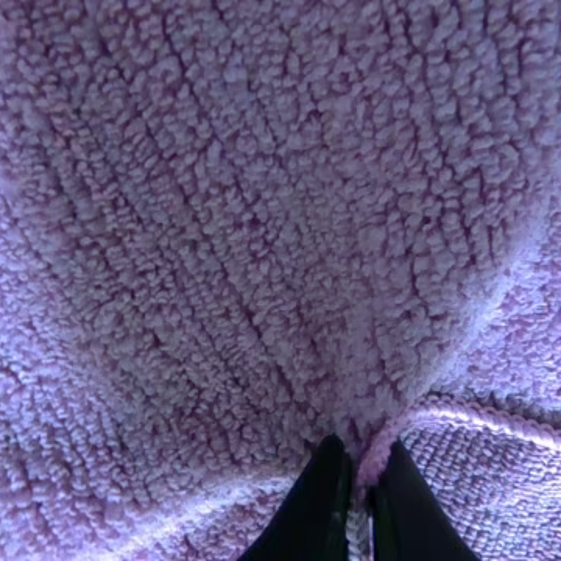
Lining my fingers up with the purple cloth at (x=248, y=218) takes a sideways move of 1.5 cm to the left.
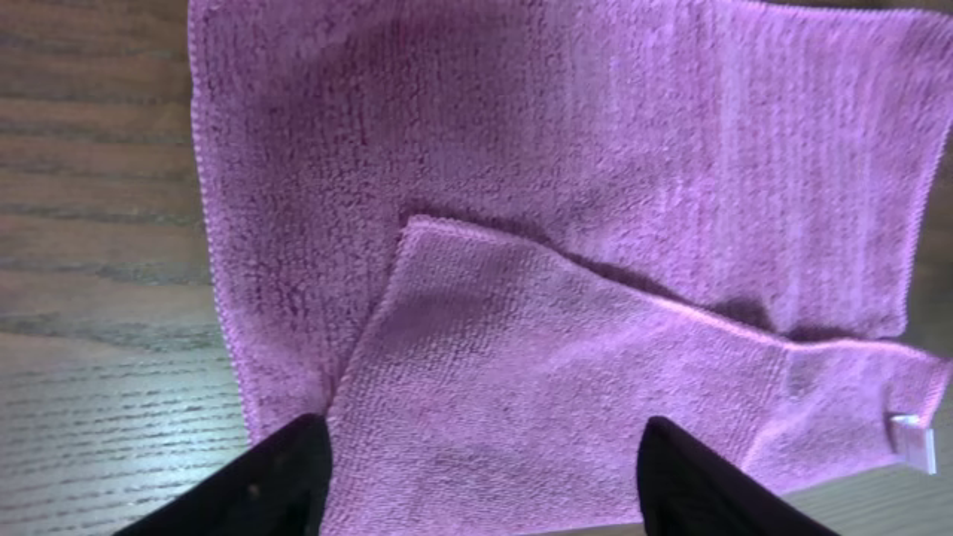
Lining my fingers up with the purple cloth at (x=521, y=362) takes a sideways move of 1.6 cm to the right.
